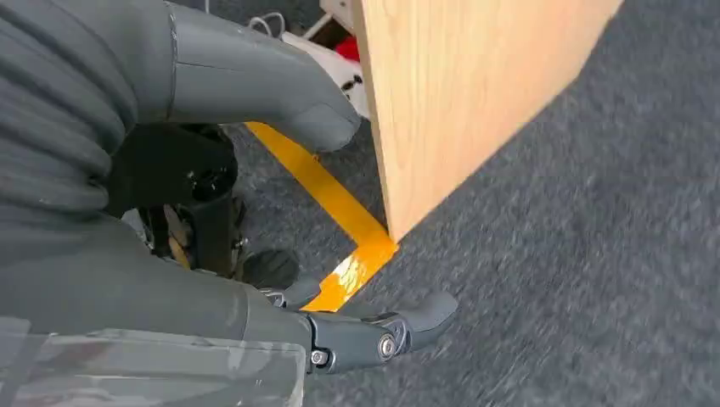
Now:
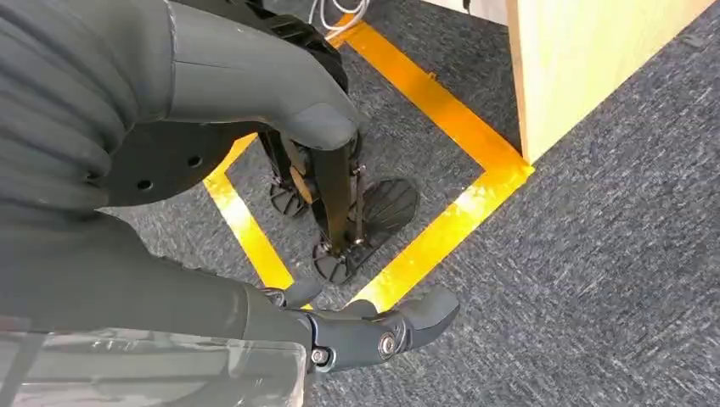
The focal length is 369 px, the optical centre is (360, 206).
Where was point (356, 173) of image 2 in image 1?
[238, 246]
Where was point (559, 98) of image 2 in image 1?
[415, 192]
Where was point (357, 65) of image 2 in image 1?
[246, 139]
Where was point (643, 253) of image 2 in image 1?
[479, 321]
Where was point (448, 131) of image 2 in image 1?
[327, 208]
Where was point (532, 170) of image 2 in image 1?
[397, 247]
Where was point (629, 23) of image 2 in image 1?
[462, 142]
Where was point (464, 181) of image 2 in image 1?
[339, 255]
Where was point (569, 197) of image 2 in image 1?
[425, 272]
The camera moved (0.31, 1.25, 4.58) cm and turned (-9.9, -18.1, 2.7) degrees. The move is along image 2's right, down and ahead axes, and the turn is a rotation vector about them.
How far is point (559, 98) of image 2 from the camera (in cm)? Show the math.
Same point in image 1: (415, 192)
Lens distortion: small
Corrected for the turn = (415, 192) rotated by (9.9, 18.1, -2.7) degrees = (545, 116)
Parallax in y = 116 - 98 = 18 px
Pixels from centre = 116 - 206 = -90 px
Depth = (focal length * move down - pixels from centre * move ahead) / parallax = (369 * 1.25 - (-90) * 4.58) / 18 = (461.25 - (-412.2)) / 18 = 873.45 / 18 = 48.5 cm
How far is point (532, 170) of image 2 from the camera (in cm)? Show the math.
Same point in image 1: (397, 247)
Lens distortion: small
Corrected for the turn = (397, 247) rotated by (9.9, 18.1, -2.7) degrees = (523, 178)
Parallax in x = 523 - 532 = -9 px, too small to triangulate
Depth by eye ≈ 62.2 cm
